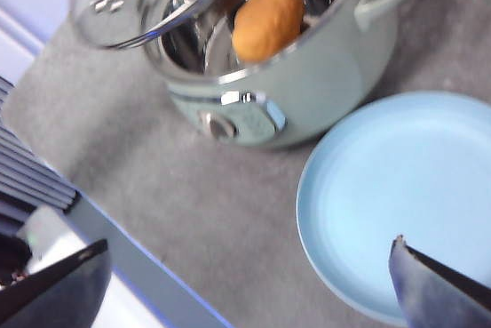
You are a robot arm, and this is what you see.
Exercise: find the lateral displacement from the fingertips to the potato near (267, 20). A rough figure will do.
Right: 16 mm.
What vertical offset, in the gripper frame, lies between the potato near (267, 20) and the gripper's approach axis?
(A) down: 70 mm
(B) up: 70 mm
B
Along the gripper's forward direction, how far do the fingertips have left to the potato near (267, 20)?
(A) 300 mm
(B) 209 mm
A
